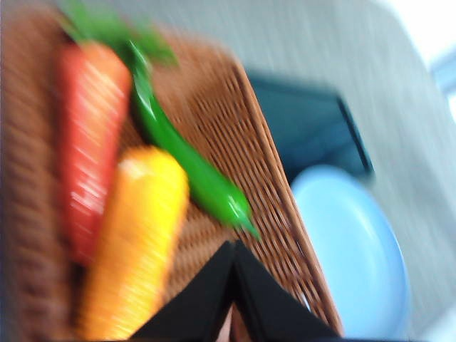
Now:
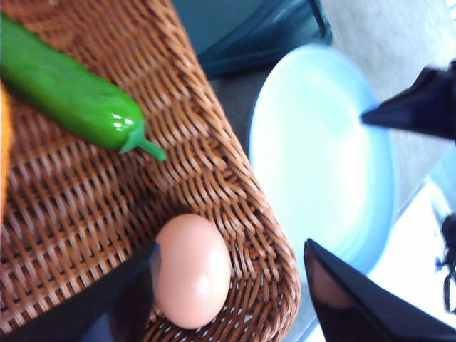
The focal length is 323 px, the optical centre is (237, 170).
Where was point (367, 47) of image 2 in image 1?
[401, 177]
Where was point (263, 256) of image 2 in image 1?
hidden
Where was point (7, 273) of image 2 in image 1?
hidden
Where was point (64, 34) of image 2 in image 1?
[200, 146]
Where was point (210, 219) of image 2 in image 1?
hidden
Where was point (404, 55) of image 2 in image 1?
[434, 187]
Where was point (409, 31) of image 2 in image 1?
[438, 168]
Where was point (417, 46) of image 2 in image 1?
[447, 181]
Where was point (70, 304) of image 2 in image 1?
on the gripper
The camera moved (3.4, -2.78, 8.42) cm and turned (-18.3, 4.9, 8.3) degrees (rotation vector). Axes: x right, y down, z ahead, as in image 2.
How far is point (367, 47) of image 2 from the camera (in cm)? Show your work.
In image 1: (401, 177)
Lens distortion: small
Corrected for the turn = (401, 177) rotated by (18.3, -4.9, -8.3) degrees = (367, 50)
Shift in y = 50 − 47 = 3 px, too small to triangulate
Depth ≈ 45.3 cm
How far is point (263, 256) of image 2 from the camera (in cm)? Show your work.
In image 1: hidden, so can't triangulate
Depth ≈ 18.9 cm
